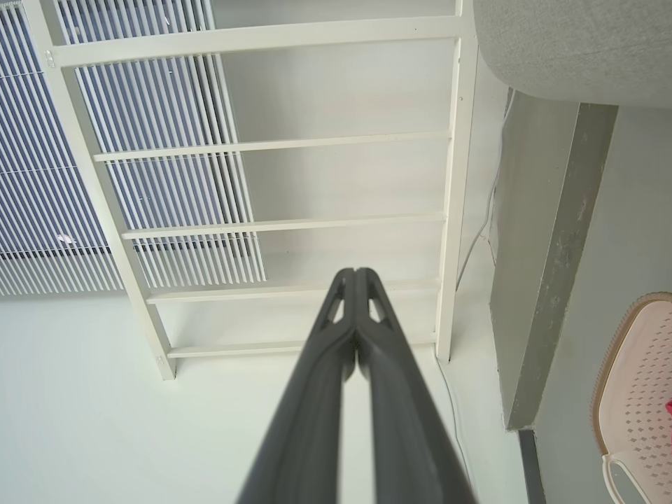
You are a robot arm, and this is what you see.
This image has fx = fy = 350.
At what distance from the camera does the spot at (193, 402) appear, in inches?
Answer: about 39.8 inches
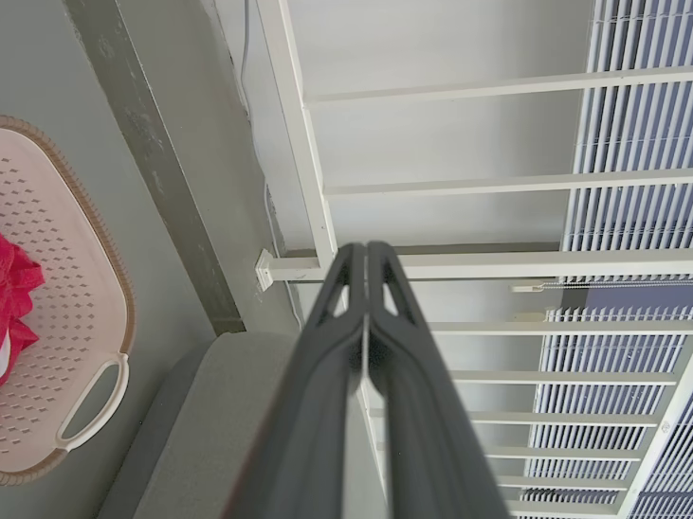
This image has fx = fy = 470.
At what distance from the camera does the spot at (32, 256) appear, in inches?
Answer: about 18.5 inches
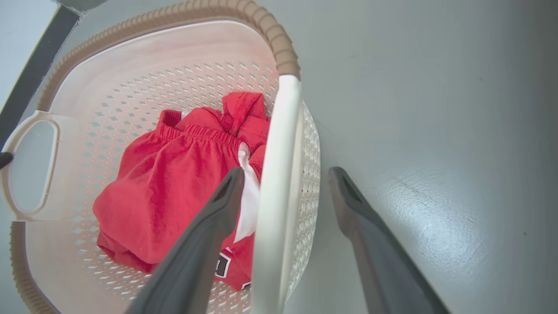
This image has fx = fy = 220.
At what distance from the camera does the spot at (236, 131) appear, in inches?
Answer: about 7.8 inches
